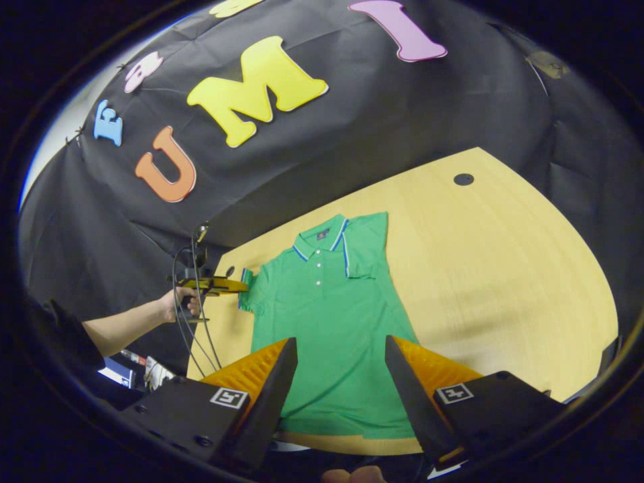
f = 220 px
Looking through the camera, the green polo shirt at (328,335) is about 36.3 centimetres away.
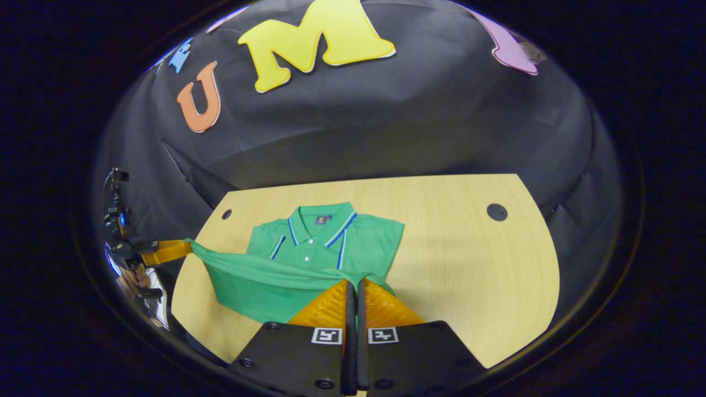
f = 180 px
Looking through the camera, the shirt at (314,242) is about 36.6 centimetres away.
